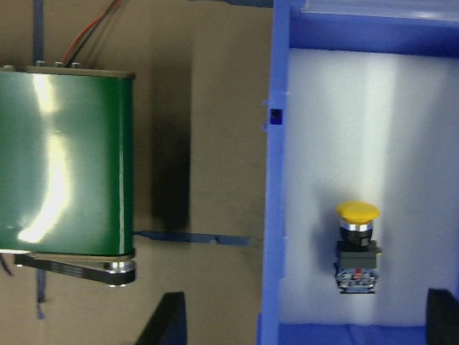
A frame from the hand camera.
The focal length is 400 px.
the yellow button at (353, 212) left/right of gripper: right
TCP approach offset of the yellow button at (353, 212): 20.0 cm
